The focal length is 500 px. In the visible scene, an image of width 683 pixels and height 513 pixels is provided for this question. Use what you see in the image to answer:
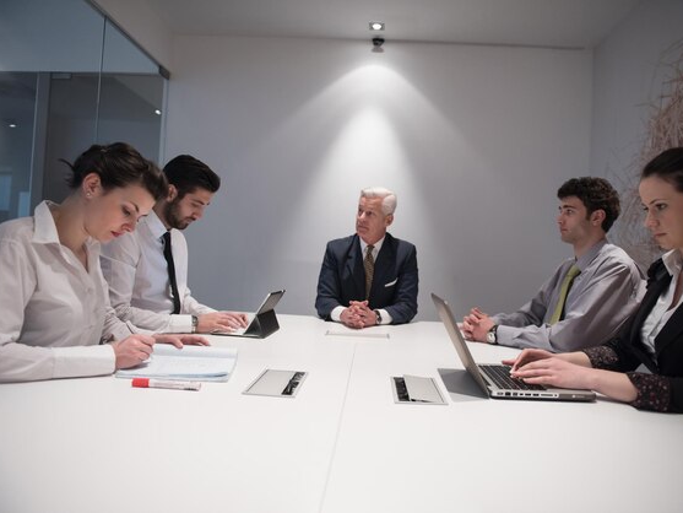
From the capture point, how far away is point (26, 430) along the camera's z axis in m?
1.07

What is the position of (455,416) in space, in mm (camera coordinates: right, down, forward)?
(289, 405, 1248)

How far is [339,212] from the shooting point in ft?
15.1

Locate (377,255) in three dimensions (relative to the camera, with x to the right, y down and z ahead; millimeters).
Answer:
(245, -4, 3392)

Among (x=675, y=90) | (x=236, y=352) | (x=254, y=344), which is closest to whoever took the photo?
(x=236, y=352)

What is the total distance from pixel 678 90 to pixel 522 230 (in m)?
1.73

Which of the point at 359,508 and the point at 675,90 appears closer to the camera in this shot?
the point at 359,508

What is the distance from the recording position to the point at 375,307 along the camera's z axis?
11.0 feet

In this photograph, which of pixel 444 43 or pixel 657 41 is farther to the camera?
pixel 444 43

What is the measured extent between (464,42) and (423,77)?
1.56ft

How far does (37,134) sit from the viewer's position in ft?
9.87

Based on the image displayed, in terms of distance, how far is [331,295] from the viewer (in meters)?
3.29

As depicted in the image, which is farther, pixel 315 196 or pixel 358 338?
pixel 315 196

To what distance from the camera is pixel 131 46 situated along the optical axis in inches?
162

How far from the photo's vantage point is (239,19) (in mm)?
4279

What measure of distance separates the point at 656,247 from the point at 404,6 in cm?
257

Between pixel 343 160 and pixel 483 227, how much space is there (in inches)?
56.3

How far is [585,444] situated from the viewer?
42.3 inches

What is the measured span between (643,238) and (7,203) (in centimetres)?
395

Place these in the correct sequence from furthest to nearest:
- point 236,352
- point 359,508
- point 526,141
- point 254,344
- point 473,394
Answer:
point 526,141 → point 254,344 → point 236,352 → point 473,394 → point 359,508

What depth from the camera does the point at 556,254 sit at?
4.46 meters

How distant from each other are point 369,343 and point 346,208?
2465 millimetres

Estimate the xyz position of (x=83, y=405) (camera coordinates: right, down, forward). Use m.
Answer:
(-0.63, 0.36, 1.23)
